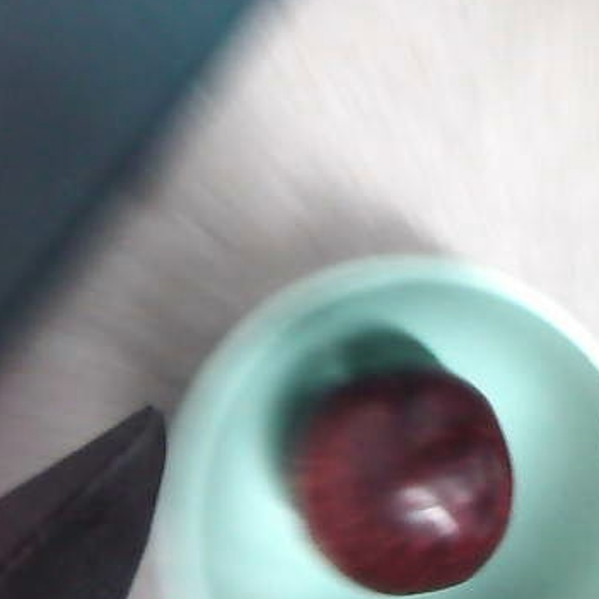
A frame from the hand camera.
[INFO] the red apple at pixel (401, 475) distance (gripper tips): 6.6 centimetres.
